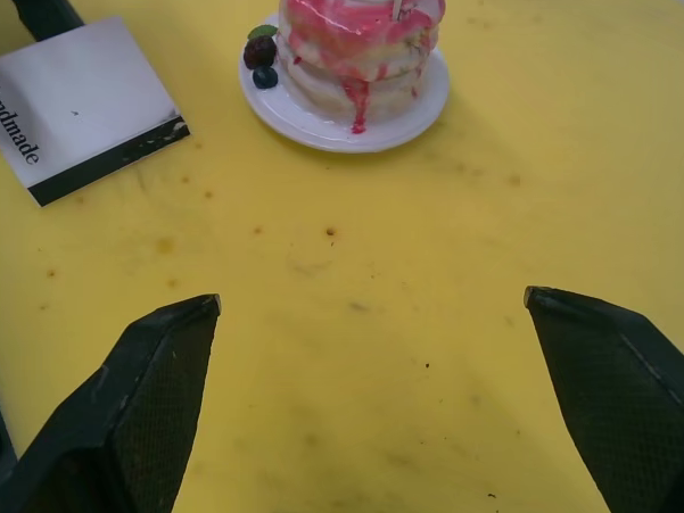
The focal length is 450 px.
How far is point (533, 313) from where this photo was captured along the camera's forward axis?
0.330ft

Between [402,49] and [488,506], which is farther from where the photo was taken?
[402,49]

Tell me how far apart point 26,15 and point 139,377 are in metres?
0.301

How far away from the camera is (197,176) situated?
0.235 meters

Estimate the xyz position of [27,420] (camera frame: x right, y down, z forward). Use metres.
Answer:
(-0.128, 0.067, 0.178)

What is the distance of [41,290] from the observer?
0.202 meters

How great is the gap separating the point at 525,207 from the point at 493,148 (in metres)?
0.042

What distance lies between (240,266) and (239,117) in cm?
9.5

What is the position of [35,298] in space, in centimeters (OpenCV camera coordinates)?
(-14.0, 1.9, 20.0)

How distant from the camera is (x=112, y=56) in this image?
23.5cm

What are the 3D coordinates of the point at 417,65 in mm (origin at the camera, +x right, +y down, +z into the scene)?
(37, -96, 223)

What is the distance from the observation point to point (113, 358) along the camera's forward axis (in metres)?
0.069

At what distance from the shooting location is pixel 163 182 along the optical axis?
0.761 feet

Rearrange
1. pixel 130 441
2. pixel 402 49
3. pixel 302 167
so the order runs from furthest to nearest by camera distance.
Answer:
pixel 302 167
pixel 402 49
pixel 130 441

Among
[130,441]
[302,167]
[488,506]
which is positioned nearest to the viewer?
[130,441]

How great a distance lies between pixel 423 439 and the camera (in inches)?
7.29

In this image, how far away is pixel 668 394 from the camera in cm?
6.3

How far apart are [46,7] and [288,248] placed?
0.213 m

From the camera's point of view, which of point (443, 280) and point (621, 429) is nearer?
point (621, 429)

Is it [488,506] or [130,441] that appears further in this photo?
[488,506]

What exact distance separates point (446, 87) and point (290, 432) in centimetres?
20.4

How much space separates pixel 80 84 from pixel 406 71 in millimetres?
169

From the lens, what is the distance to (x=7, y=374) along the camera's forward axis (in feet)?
0.607
